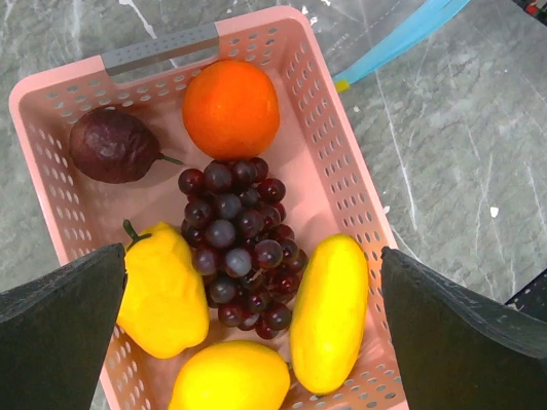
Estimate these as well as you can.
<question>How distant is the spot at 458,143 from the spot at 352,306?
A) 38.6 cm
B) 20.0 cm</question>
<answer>B</answer>
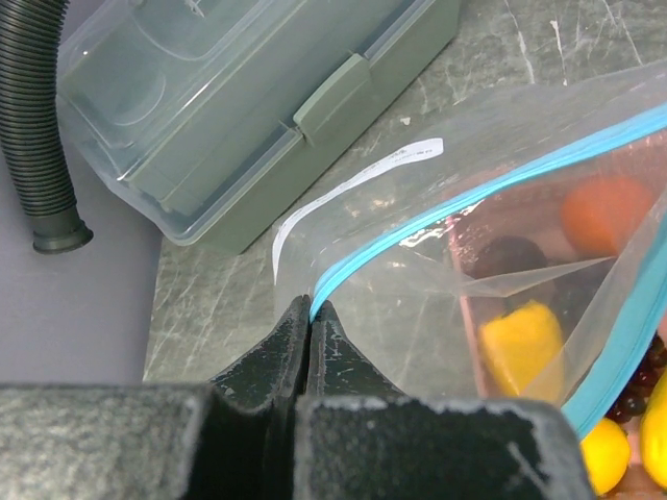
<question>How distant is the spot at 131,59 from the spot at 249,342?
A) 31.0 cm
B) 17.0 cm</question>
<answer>A</answer>
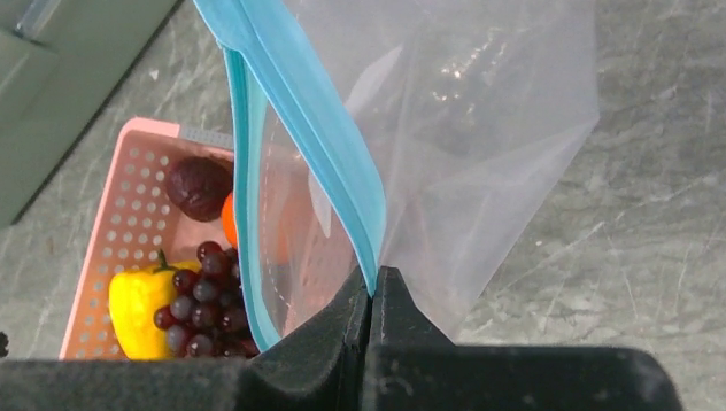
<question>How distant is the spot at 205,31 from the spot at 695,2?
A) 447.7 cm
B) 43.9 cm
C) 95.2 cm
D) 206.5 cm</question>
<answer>B</answer>
